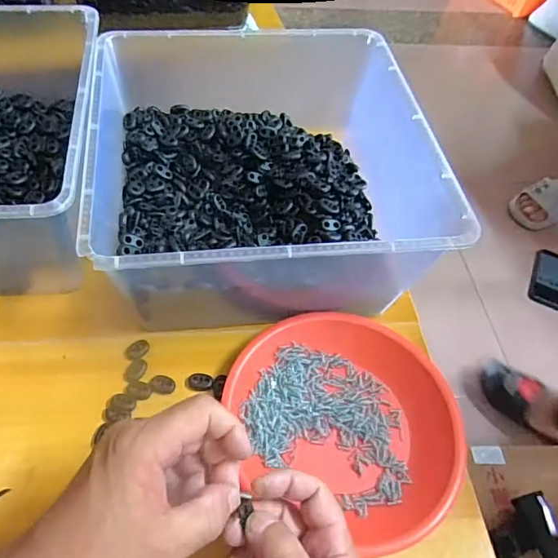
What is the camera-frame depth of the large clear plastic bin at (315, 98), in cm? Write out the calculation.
Edge pixels: (77, 231), (482, 228)
Actual size parallel to the image plane ≈ 40.5 cm
Size in pixels = √((482 − 77)² + (231 − 228)²) = 405 px
Focal length ≈ 480 px
Distance from the camera = focal length × actual size ÷ size in pixels = 480 × 40.5 ÷ 405 = 48.0 cm
